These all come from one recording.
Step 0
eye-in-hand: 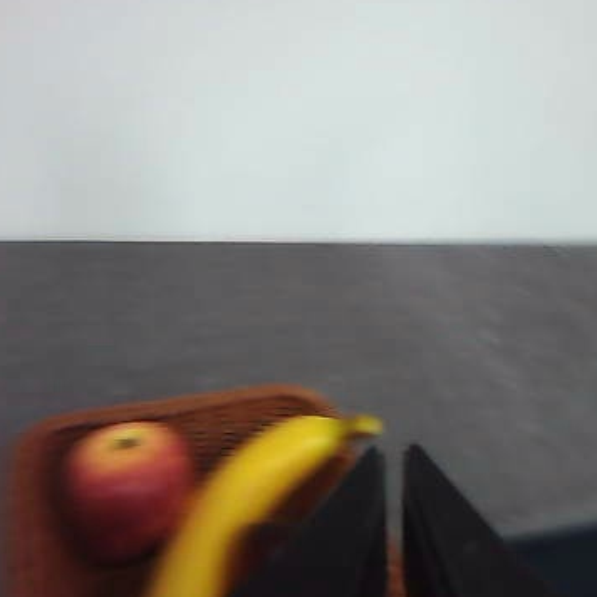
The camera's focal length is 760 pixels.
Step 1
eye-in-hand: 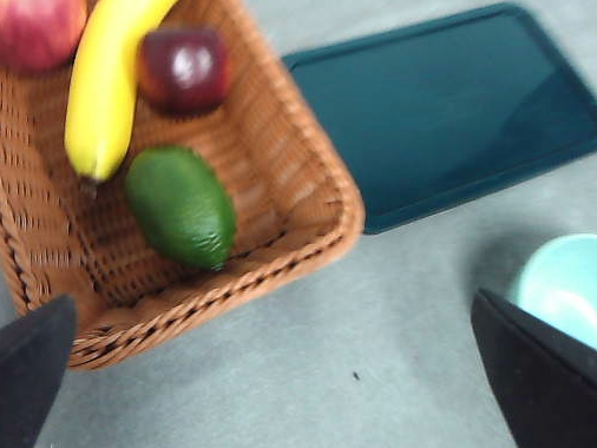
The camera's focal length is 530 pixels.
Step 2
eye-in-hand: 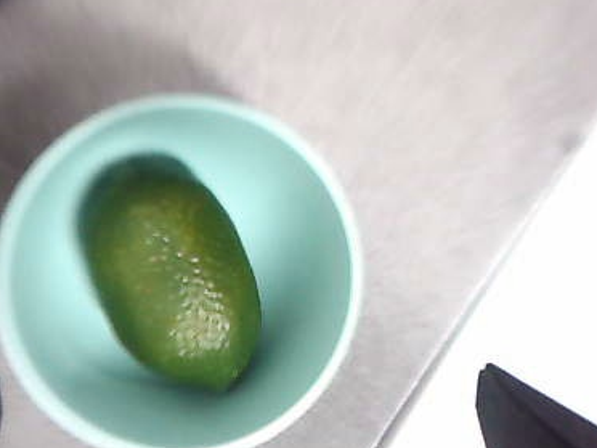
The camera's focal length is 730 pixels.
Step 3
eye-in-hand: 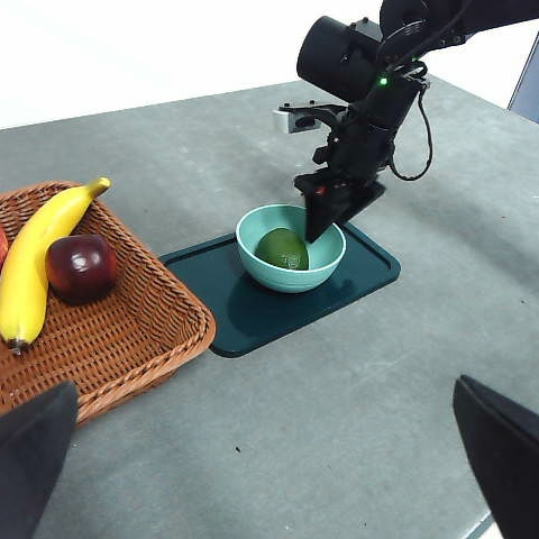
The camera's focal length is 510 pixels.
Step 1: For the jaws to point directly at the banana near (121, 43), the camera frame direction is up.
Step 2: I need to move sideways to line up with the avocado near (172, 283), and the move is 2.4 centimetres to the left.
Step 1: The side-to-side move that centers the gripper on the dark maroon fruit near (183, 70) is 6.0 centimetres to the left.
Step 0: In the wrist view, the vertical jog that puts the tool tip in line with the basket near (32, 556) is 19.8 centimetres down.
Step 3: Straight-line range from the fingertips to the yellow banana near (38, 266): 42.7 centimetres.
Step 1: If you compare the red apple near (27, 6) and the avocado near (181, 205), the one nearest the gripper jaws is the avocado.
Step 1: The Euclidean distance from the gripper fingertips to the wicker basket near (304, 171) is 22.5 centimetres.
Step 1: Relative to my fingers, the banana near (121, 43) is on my left.
